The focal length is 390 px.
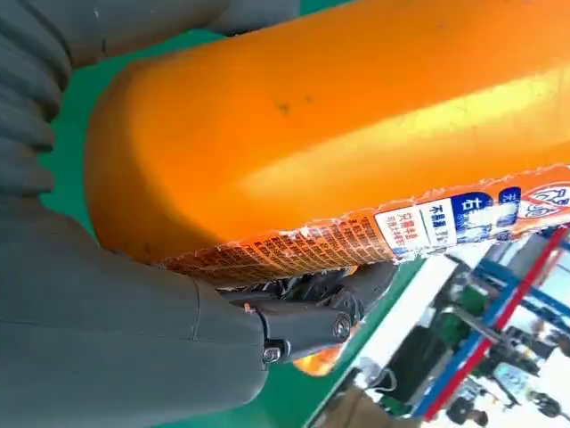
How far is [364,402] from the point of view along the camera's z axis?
0.844 metres

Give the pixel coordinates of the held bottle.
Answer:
(401, 117)

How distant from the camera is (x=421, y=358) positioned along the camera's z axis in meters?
1.003

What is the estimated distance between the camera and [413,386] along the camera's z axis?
3.320ft

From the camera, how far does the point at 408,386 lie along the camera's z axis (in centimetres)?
100.7
